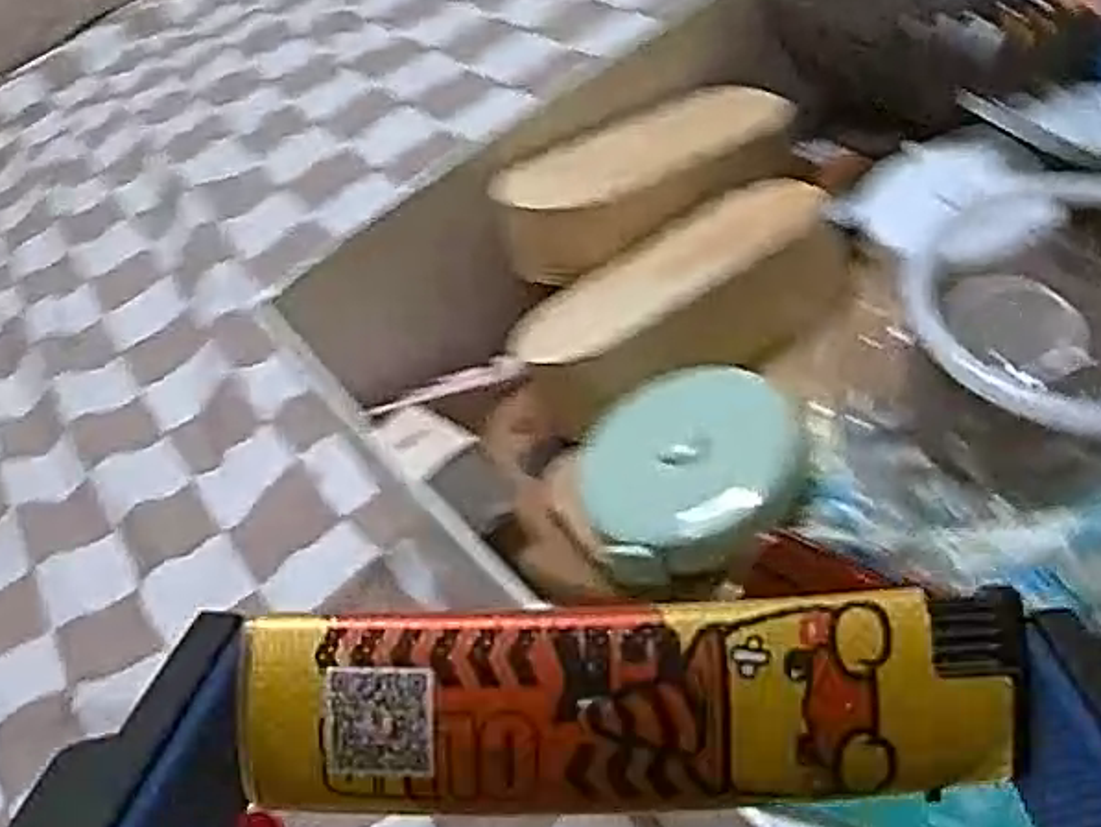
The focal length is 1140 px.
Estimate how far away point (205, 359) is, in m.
0.472
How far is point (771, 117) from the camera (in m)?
0.315
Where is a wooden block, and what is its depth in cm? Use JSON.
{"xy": [600, 192], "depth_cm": 29.2}
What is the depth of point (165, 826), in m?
0.085
